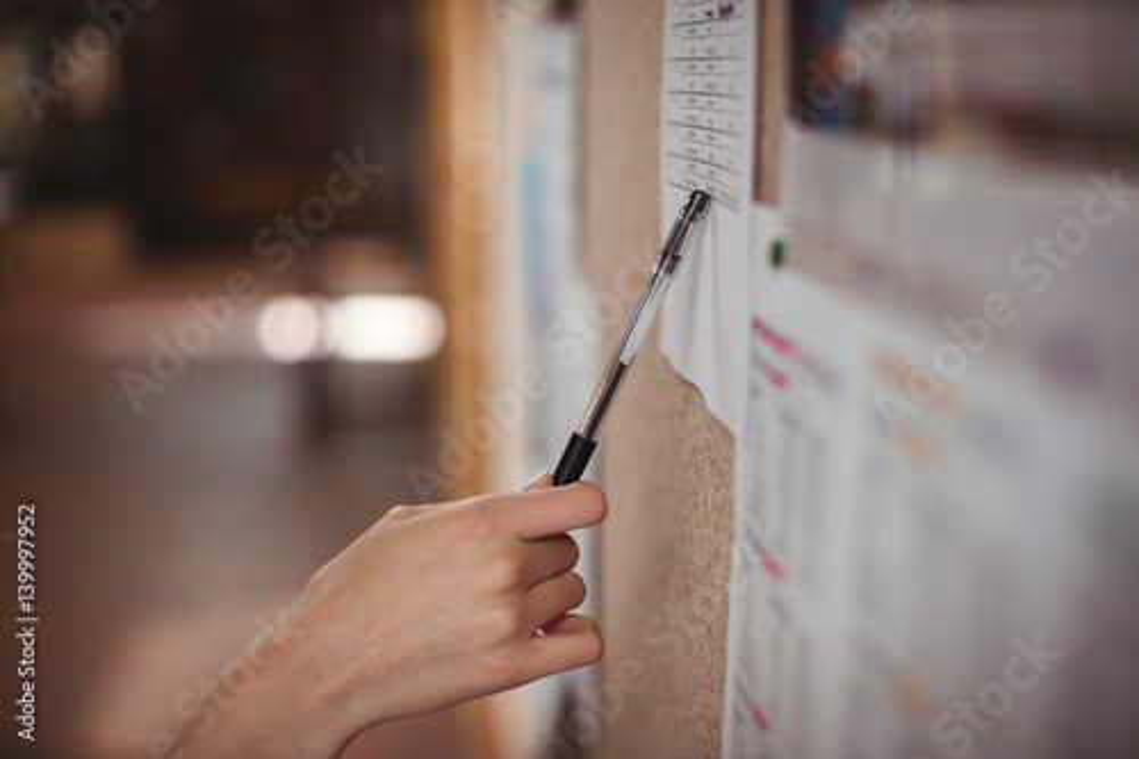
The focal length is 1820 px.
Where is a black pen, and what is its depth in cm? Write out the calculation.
Pixel: (632, 338)
Endpoints: (561, 484), (702, 192)
Span in pixels = √((702 − 561)² + (484 − 192)²) = 324 px
True span ≈ 11.0 cm
Depth = focal length × true span ÷ span in pixels = 1820 × 11.0 ÷ 324 = 61.8 cm
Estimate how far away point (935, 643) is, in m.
0.441
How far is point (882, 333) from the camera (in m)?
0.462
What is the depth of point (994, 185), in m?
0.413
